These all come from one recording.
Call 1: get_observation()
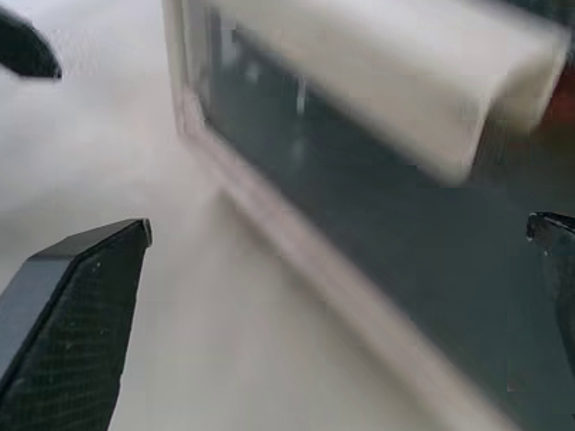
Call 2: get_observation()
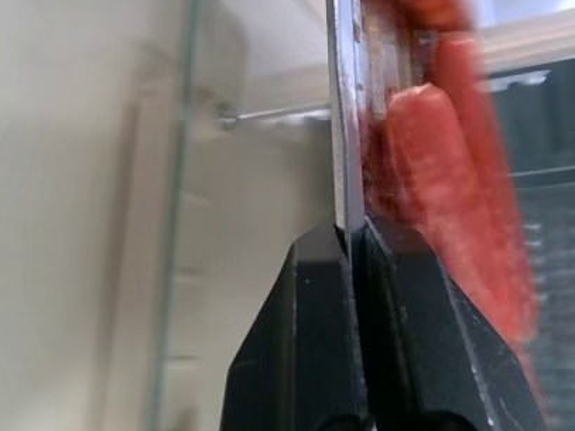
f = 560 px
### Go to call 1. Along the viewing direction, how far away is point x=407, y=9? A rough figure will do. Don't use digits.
eleven centimetres

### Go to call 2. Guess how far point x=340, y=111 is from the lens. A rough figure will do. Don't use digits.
ten centimetres

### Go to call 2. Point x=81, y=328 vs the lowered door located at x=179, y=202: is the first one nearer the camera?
yes

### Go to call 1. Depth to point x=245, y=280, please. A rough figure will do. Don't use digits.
twenty-eight centimetres

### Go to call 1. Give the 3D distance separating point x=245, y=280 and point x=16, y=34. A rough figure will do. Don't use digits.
sixteen centimetres

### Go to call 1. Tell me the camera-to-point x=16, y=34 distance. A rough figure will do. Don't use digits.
twenty-six centimetres

